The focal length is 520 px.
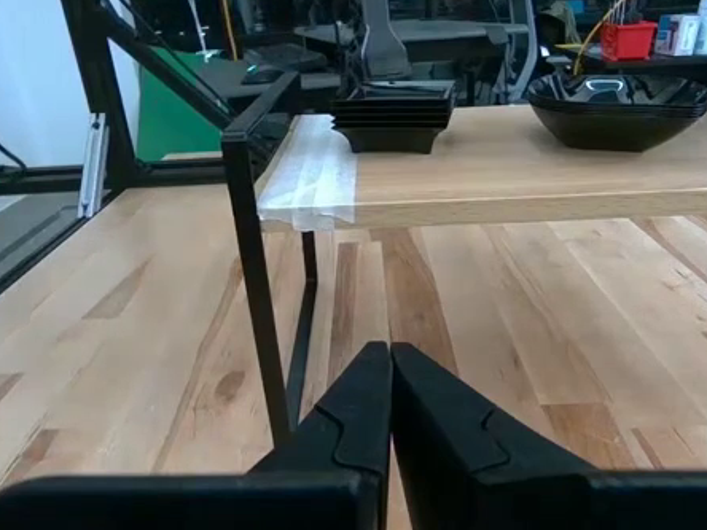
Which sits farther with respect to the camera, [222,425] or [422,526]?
[222,425]

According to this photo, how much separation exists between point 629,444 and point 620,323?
0.126 meters

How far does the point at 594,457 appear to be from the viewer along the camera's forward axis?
28.1 cm

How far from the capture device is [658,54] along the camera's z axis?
2796mm

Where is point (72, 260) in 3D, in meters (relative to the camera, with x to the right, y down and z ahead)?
(-0.300, -0.005, 0.541)

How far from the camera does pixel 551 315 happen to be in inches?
15.88

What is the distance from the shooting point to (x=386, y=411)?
0.073m

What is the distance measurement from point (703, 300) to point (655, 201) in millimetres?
248

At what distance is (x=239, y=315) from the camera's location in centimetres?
42.7

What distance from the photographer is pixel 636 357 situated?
353mm

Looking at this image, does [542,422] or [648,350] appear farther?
[648,350]

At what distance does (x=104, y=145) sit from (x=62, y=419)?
0.477 metres

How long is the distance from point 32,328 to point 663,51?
324.8 cm

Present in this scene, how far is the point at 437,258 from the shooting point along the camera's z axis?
0.499 m

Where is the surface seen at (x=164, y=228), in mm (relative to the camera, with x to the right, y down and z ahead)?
(-224, -43, 608)

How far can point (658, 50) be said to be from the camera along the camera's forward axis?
2.809 meters

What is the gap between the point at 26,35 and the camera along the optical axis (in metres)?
2.308

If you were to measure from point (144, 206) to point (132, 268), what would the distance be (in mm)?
192

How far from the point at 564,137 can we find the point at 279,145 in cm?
16.0

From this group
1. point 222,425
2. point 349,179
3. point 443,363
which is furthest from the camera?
point 443,363

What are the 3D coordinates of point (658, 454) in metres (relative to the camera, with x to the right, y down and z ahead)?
(0.165, 0.102, 0.280)

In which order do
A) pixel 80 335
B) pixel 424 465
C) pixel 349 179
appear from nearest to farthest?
pixel 424 465
pixel 349 179
pixel 80 335

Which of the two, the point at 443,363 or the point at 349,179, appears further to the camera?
the point at 443,363
